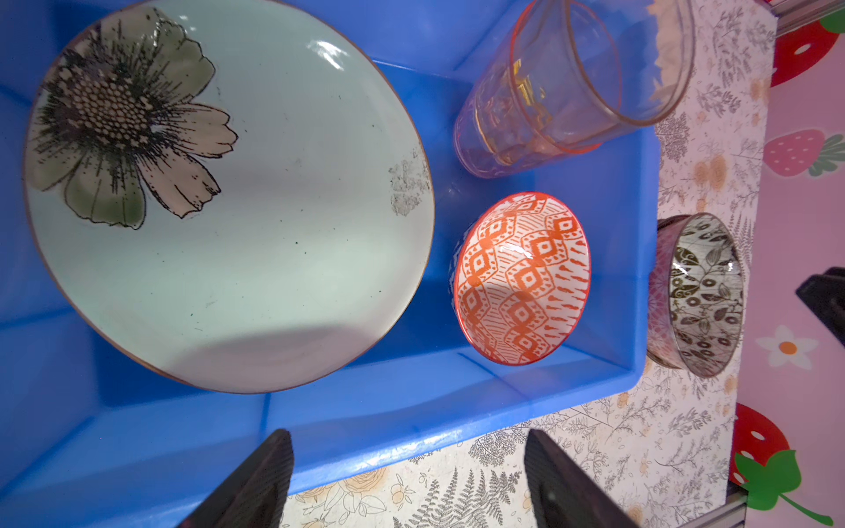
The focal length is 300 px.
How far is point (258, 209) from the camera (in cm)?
17.6
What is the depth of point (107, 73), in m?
0.14
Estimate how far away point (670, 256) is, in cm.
20.6
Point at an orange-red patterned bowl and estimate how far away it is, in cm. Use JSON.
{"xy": [520, 281], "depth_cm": 26.3}
